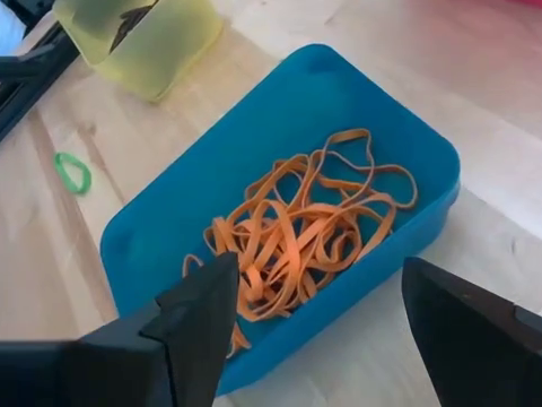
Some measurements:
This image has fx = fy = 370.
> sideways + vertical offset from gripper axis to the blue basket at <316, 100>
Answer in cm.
0.7 cm right / 3.6 cm up
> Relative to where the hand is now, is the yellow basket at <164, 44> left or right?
left
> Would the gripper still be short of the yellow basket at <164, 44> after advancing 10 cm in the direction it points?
yes
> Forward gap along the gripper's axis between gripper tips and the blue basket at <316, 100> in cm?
15.4 cm
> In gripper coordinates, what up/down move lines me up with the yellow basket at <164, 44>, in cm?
7.7 cm up
